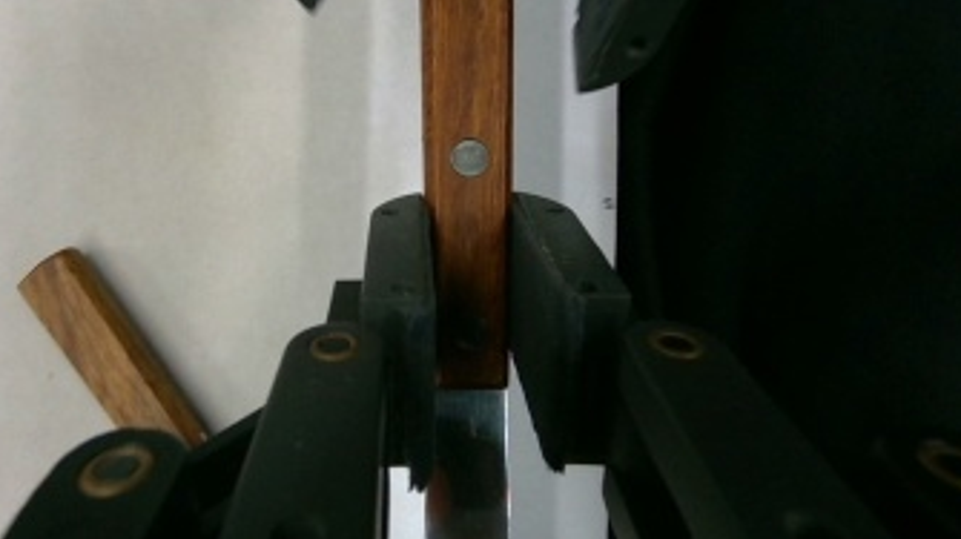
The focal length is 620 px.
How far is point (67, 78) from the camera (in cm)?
16.3
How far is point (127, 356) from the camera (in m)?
0.15
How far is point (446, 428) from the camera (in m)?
0.09
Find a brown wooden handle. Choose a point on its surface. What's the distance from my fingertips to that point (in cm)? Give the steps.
Where the fingertips would meet: pixel (472, 239), depth ≈ 11.2 cm
Brown wooden handle: pixel (67, 296), depth ≈ 14.9 cm
Forward = object depth − fingertip depth = 14.9 − 11.2 = 3.7 cm
Right of the fingertips ≈ -9.4 cm
Down from the fingertips ≈ 1.6 cm
Distance = √(forward² + right² + down²) = √(3.7² + (-9.4)² + 1.6²) = 10.2 cm
